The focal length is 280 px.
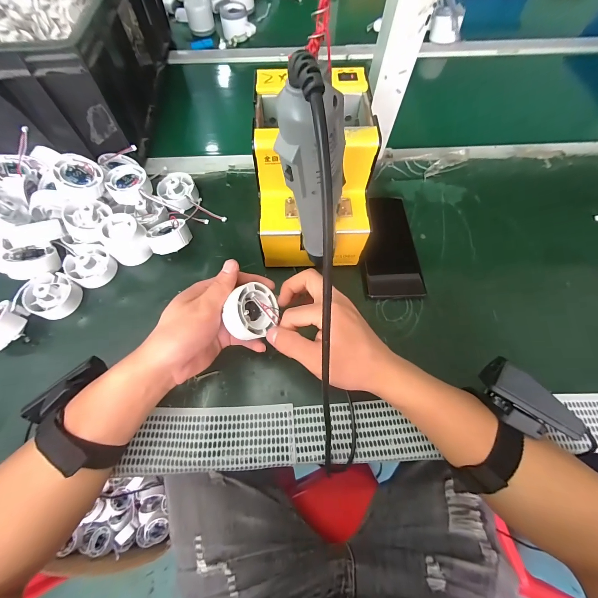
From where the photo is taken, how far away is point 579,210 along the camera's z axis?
43.3cm

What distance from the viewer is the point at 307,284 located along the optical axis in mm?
286

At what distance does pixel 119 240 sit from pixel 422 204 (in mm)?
427

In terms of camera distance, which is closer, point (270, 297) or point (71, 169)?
point (270, 297)

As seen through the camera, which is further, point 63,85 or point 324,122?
point 63,85

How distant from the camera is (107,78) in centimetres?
35.9

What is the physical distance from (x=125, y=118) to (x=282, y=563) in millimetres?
669

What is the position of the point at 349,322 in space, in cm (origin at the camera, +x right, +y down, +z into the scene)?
(4.5, 2.0, 25.8)

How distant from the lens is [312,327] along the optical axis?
0.874 ft

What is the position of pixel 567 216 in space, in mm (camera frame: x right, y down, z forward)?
(398, -124, 431)

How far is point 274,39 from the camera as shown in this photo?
824 mm

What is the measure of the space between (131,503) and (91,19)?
37.33 inches

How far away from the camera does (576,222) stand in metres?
0.428

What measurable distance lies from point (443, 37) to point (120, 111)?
2.248 ft

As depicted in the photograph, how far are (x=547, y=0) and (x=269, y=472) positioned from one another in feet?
5.352

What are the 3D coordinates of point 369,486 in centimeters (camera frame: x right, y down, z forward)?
(12.8, 33.9, 53.0)

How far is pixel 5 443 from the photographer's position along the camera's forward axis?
0.298 meters

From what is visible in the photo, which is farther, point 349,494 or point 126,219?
point 349,494

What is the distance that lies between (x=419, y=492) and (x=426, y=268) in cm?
36.9

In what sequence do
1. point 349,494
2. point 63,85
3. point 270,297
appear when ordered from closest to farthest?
point 270,297, point 63,85, point 349,494

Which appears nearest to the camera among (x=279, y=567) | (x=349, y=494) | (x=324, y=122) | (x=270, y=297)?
(x=324, y=122)

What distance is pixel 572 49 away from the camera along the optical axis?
24.08 inches

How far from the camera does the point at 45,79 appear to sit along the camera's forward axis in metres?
0.324
